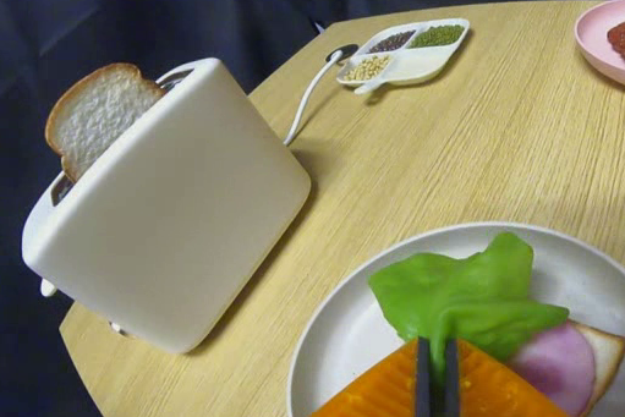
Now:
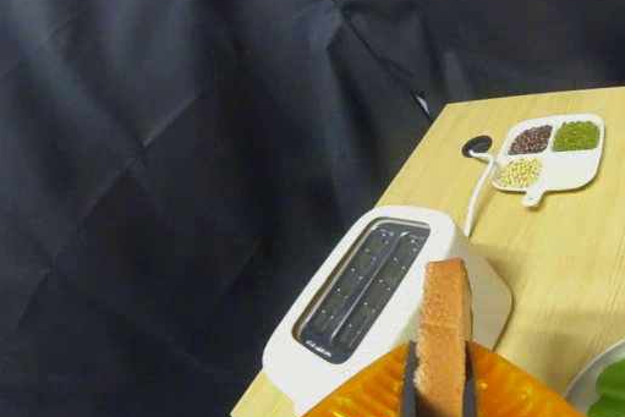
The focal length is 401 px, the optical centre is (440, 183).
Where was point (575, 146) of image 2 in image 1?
[432, 43]
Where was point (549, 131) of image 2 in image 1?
[412, 34]
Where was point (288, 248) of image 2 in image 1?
hidden
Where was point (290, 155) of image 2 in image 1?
hidden
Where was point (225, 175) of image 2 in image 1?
hidden
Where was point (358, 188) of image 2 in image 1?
hidden
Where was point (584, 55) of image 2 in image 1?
out of view
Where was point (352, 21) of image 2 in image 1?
out of view
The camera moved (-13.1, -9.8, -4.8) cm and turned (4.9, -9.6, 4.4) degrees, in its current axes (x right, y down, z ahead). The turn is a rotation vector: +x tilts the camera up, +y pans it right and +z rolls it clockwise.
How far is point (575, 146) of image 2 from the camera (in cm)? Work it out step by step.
Same point in image 1: (432, 43)
Lens distortion: too large to triangulate
Depth by eye ~ 54.4 cm
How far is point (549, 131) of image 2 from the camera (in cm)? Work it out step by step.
Same point in image 1: (412, 34)
Lens distortion: too large to triangulate
Depth by eye ~ 60.3 cm
